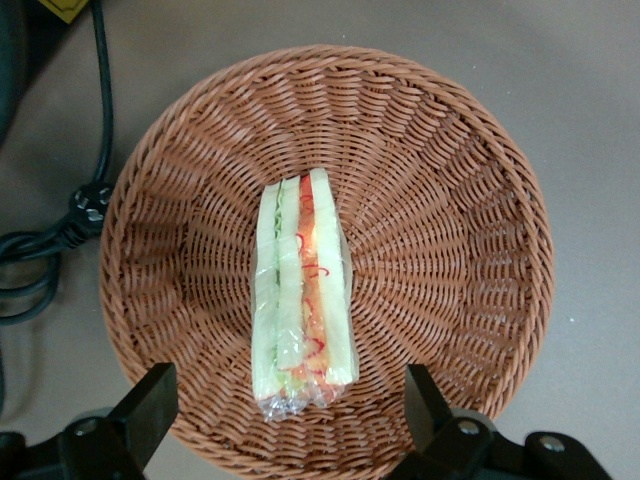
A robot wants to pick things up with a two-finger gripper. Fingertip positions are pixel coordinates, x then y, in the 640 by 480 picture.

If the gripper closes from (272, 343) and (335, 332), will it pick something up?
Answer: No

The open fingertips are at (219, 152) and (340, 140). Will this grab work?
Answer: No

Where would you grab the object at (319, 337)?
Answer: [[240, 327], [362, 304]]

